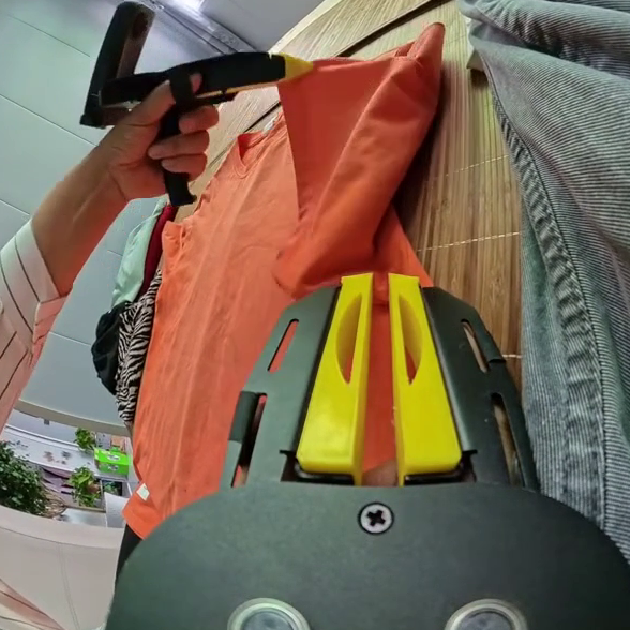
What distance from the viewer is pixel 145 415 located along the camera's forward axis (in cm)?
52.4

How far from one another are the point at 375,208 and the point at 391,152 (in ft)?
0.135

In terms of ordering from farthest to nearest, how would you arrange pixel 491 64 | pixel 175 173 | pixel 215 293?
pixel 215 293
pixel 175 173
pixel 491 64

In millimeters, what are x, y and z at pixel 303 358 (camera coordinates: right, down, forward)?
(-3, 12, 87)

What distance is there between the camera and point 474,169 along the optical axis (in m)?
0.148

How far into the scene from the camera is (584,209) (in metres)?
0.055

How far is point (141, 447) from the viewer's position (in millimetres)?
506

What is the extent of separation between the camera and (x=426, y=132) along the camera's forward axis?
6.94 inches

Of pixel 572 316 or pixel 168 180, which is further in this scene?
pixel 168 180

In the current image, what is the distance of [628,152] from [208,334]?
37.2 centimetres

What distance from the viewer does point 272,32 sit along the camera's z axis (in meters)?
1.475

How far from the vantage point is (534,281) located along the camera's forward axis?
88 mm

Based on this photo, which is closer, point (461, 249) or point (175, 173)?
point (461, 249)

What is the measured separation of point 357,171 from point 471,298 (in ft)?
0.357

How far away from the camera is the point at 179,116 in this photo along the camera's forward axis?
189 mm

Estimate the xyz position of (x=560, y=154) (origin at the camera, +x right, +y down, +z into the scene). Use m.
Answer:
(0.070, -0.047, 0.059)

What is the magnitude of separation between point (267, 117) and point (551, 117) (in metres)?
0.588

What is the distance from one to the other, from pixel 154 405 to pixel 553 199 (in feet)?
1.927

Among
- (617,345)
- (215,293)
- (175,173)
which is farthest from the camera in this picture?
(215,293)

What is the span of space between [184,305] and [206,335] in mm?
164

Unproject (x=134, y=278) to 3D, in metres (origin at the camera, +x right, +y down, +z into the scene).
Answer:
(-0.614, -0.110, 0.929)

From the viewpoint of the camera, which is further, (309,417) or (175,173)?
(175,173)

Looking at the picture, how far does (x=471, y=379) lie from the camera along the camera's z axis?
7.1cm
